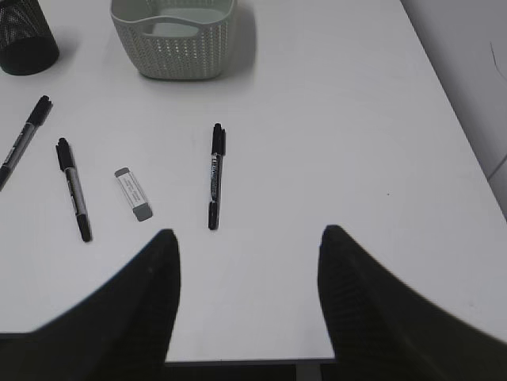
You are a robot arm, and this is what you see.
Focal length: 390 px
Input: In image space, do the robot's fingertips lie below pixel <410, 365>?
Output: no
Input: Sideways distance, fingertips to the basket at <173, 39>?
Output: 8.3cm left
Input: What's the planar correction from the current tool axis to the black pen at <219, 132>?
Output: 3.1cm left, 6.6cm down
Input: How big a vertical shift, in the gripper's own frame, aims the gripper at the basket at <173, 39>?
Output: 3.0cm up
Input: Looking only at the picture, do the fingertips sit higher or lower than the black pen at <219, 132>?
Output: lower
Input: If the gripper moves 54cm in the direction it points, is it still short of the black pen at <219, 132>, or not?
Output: no
